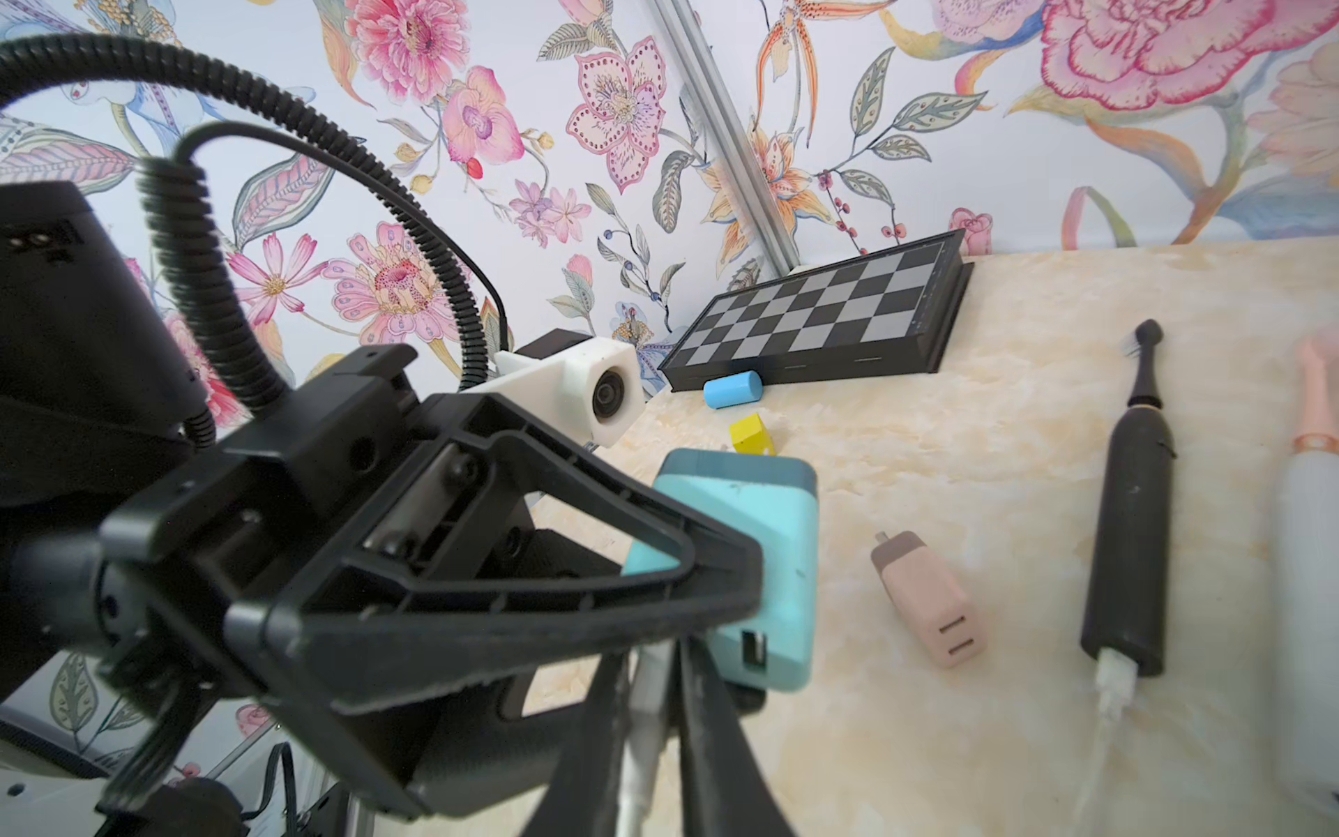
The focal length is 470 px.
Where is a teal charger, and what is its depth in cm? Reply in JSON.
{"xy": [760, 492], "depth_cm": 11.1}
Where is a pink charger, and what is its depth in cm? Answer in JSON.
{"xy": [927, 594], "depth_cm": 22.1}
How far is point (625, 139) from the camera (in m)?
0.630
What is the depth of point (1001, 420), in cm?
31.6
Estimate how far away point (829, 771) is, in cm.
22.4
